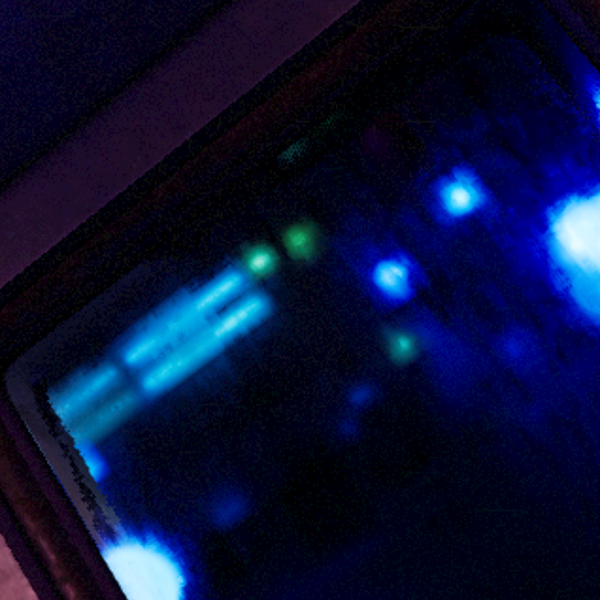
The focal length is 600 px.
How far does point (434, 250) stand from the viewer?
1.03 m

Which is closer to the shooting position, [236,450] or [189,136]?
[189,136]

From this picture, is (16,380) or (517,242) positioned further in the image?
(16,380)

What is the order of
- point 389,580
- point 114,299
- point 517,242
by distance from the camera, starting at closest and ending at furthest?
point 389,580
point 517,242
point 114,299

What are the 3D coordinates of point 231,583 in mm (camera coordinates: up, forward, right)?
(-498, 997, -120)

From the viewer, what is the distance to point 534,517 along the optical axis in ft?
2.96

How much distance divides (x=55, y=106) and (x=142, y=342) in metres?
0.40

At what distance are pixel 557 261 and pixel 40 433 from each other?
97 cm

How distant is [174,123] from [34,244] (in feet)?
0.95

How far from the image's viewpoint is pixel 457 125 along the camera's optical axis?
106 centimetres

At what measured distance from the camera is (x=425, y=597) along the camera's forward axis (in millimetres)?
917

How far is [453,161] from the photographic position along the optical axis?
3.46ft

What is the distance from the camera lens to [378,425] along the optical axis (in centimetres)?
99

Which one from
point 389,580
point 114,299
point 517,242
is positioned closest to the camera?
point 389,580

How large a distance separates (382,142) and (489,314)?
352 mm

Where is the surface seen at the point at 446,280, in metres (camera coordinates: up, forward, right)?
(0.03, 1.02, 0.25)

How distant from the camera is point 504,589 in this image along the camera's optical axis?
890 mm

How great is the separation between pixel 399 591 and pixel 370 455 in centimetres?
23

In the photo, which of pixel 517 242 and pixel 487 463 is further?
pixel 517 242

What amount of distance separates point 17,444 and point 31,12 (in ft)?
2.22

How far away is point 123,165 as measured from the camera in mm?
996

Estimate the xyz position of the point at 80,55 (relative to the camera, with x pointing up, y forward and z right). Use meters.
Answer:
(0.34, 0.96, -0.31)

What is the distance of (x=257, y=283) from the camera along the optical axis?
1.10 m
